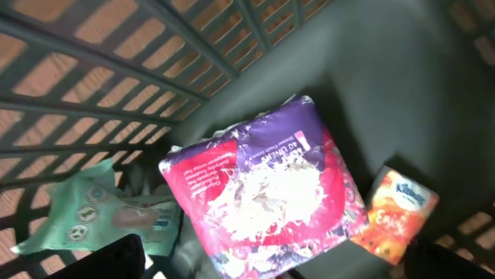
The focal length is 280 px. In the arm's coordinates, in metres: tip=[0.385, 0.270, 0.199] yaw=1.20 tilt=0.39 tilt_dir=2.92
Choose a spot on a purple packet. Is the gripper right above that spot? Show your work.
Purple packet: pixel (271, 186)
Where the gripper would land: (280, 186)
Error right in the picture ~ -0.006 m
Error up in the picture ~ 0.000 m
Picture right, in the arm's axes = (cos(yaw), sin(yaw)) = (cos(1.20), sin(1.20)) = (0.362, 0.932)
Picture up, in the arm's axes = (-sin(yaw), cos(yaw)) = (-0.932, 0.362)
Move = error right * picture right + error up * picture up = -0.006 * (0.362, 0.932) + 0.000 * (-0.932, 0.362) = (-0.002, -0.006) m
Goal = tip + move = (0.385, 0.270) + (-0.002, -0.006) = (0.383, 0.264) m
Length of the move = sqrt((-0.002)**2 + (-0.006)**2) = 0.006 m
Lined up (within 0.02 m)? 0.006 < 0.02, so yes
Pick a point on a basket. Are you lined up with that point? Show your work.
Basket: pixel (440, 85)
Where the gripper would land: (280, 186)
Error right in the picture ~ 0.141 m
Error up in the picture ~ 0.085 m
Picture right, in the arm's axes = (cos(yaw), sin(yaw)) = (cos(1.20), sin(1.20)) = (0.362, 0.932)
Picture up, in the arm's axes = (-sin(yaw), cos(yaw)) = (-0.932, 0.362)
Move = error right * picture right + error up * picture up = 0.141 * (0.362, 0.932) + 0.085 * (-0.932, 0.362) = (-0.028, 0.162) m
Goal = tip + move = (0.385, 0.270) + (-0.028, 0.162) = (0.357, 0.432) m
Length of the move = sqrt((-0.028)**2 + 0.162**2) = 0.164 m
Lined up (within 0.02 m)? 0.164 >= 0.02, so no
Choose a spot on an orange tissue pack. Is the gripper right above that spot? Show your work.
Orange tissue pack: pixel (395, 214)
Where the gripper would land: (280, 186)
Error right in the picture ~ 0.100 m
Error up in the picture ~ -0.030 m
Picture right, in the arm's axes = (cos(yaw), sin(yaw)) = (cos(1.20), sin(1.20)) = (0.362, 0.932)
Picture up, in the arm's axes = (-sin(yaw), cos(yaw)) = (-0.932, 0.362)
Move = error right * picture right + error up * picture up = 0.100 * (0.362, 0.932) + (-0.030) * (-0.932, 0.362) = (0.064, 0.082) m
Goal = tip + move = (0.385, 0.270) + (0.064, 0.082) = (0.449, 0.352) m
Length of the move = sqrt(0.064**2 + 0.082**2) = 0.104 m
Lined up (within 0.02 m)? 0.104 >= 0.02, so no
